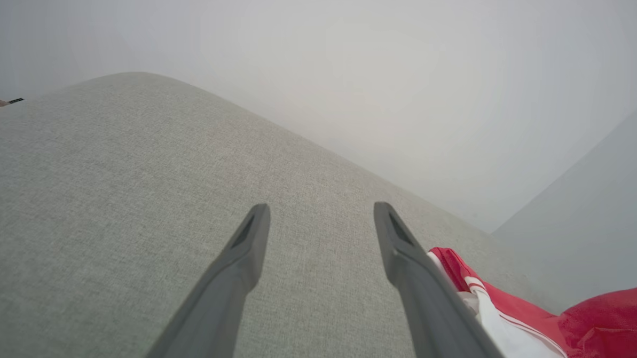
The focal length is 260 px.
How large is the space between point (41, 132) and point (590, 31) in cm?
87.0

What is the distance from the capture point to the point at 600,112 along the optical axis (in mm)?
569

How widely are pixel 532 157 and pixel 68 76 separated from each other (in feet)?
3.96

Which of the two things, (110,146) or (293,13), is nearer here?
(110,146)

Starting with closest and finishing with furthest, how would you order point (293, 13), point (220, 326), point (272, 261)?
point (220, 326), point (272, 261), point (293, 13)

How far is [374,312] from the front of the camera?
234 mm

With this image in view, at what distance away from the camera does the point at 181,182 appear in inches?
9.80

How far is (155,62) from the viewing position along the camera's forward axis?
599 millimetres

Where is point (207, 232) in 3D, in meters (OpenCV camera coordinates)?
(-0.091, 0.044, 0.220)

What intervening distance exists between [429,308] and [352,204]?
27.5cm

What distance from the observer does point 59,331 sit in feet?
0.47

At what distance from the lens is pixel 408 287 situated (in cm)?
7.1

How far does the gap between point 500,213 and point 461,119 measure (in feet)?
1.17

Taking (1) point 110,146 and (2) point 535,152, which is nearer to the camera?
(1) point 110,146

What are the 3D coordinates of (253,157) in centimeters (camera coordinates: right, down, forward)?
(-7.9, -2.7, 32.7)

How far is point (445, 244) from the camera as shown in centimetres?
35.8

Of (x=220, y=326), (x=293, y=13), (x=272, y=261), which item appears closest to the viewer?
(x=220, y=326)

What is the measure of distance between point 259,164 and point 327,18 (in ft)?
1.21

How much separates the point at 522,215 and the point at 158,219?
0.92 m

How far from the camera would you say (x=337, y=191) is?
0.35m

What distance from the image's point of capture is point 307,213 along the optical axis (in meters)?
0.29

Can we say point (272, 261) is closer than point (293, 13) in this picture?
Yes

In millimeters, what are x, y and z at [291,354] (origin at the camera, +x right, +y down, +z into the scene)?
(-18, 121, 186)
